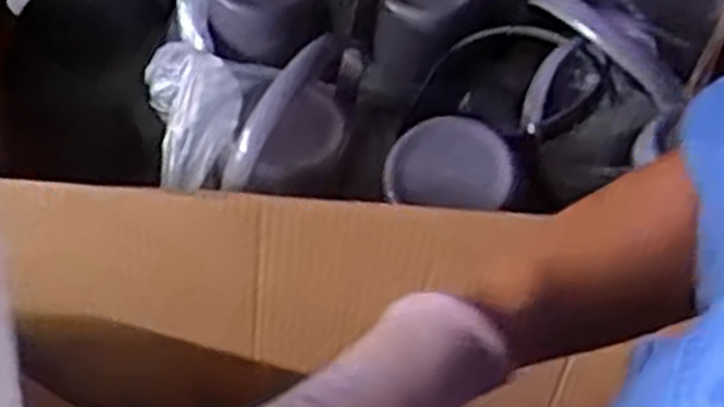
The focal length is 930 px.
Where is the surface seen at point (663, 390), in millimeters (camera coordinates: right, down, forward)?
(96, 60, 307)

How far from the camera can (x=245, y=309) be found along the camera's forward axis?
67.0cm

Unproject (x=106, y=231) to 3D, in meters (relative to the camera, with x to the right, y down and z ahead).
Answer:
(-0.176, 0.019, 0.622)

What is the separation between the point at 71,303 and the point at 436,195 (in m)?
0.280

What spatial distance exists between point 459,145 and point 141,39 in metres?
0.298

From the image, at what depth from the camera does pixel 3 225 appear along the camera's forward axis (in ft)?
2.022

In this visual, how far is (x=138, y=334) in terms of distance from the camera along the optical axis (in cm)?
68.6

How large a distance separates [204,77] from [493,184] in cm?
22.0

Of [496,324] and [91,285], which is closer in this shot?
[496,324]

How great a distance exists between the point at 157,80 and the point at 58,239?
14.6 cm

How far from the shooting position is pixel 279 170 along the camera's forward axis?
675 mm

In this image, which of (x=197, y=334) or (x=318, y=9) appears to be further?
(x=318, y=9)

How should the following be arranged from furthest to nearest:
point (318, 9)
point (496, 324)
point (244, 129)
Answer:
point (318, 9), point (244, 129), point (496, 324)

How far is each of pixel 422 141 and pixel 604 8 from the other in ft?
0.738

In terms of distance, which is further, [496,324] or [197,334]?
[197,334]

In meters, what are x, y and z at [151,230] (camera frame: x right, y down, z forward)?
(-0.144, 0.018, 0.623)

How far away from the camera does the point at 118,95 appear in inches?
30.74

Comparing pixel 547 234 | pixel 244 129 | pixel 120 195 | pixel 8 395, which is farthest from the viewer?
pixel 244 129

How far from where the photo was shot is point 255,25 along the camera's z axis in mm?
779

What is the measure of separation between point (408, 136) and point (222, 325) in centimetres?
19.6

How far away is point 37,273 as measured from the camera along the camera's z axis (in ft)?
2.111

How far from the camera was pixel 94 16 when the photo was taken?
752mm

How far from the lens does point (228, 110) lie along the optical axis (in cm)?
65.8
